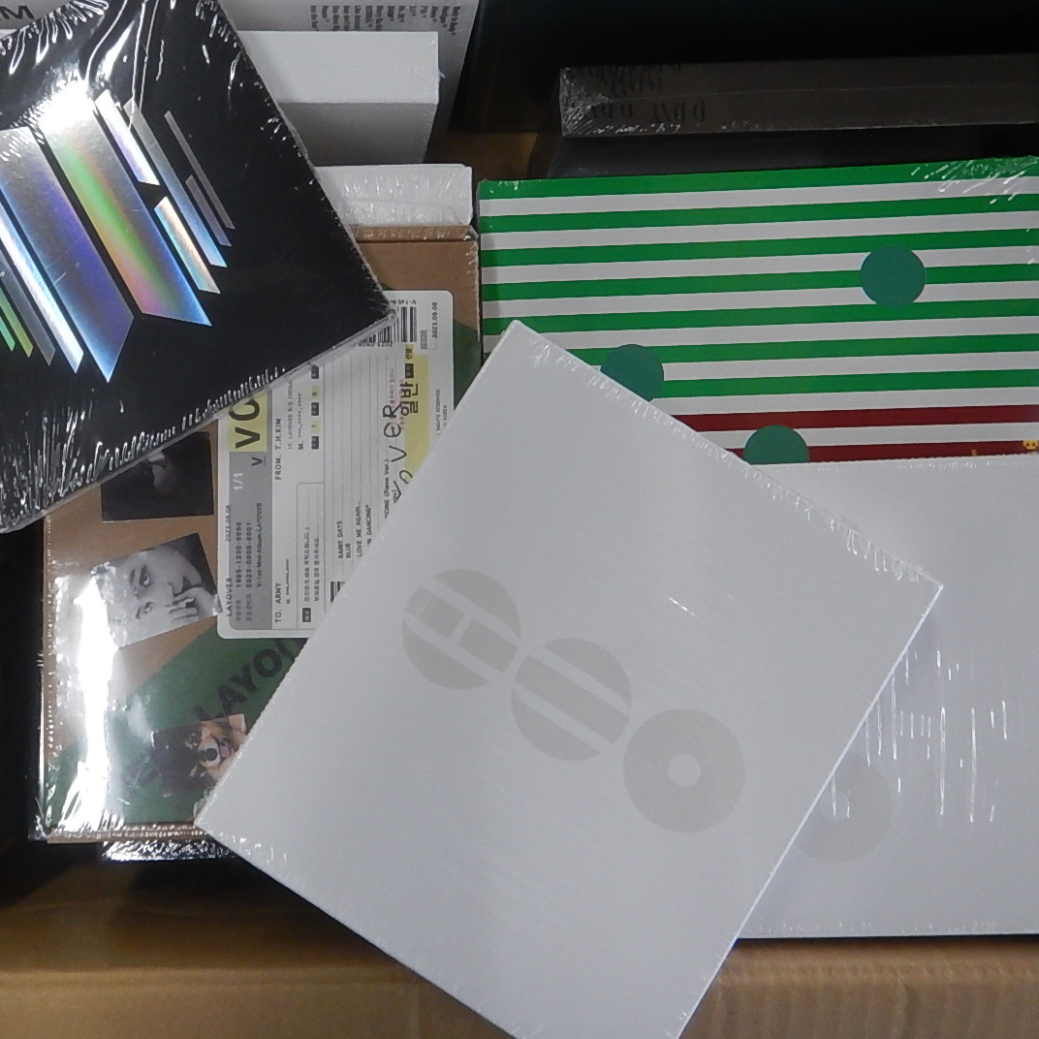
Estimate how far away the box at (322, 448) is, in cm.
39.9
